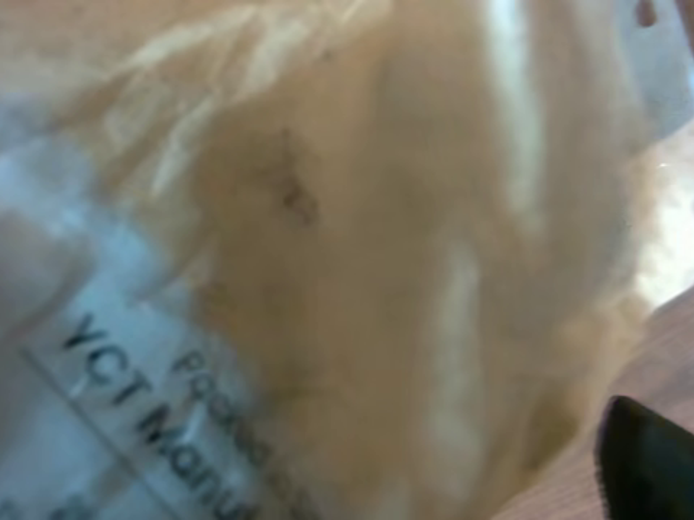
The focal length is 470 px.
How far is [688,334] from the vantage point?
204 mm

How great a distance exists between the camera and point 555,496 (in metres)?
0.274

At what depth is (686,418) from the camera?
0.213 m

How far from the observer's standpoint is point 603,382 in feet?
0.739

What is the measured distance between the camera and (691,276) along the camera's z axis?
19.4 cm

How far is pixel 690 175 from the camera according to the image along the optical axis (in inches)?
7.06

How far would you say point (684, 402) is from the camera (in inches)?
8.33

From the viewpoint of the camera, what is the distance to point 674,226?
18.3 cm
